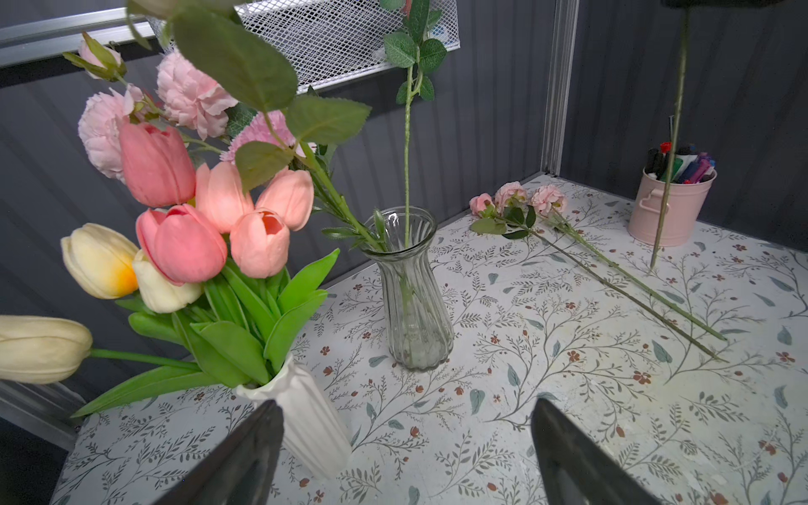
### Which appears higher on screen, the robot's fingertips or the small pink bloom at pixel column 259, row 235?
The small pink bloom at pixel column 259, row 235 is higher in the photo.

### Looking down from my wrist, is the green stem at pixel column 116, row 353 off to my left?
Yes

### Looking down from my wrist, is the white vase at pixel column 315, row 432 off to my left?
Yes

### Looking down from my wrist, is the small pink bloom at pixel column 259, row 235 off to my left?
Yes

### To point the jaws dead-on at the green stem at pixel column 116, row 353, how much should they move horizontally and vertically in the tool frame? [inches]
It's 7.3 in left and 1.9 in down.

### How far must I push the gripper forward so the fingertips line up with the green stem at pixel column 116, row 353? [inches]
About 2.9 in along the axis.

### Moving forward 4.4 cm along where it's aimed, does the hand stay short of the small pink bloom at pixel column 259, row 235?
Yes

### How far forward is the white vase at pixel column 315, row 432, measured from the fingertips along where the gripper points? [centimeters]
Around 11.7 cm to go.

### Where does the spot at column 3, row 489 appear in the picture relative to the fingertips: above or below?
In the picture, the spot at column 3, row 489 is below the fingertips.

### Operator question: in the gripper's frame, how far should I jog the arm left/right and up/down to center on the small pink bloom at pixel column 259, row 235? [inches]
You'd move 3.4 in left and 0.8 in up.

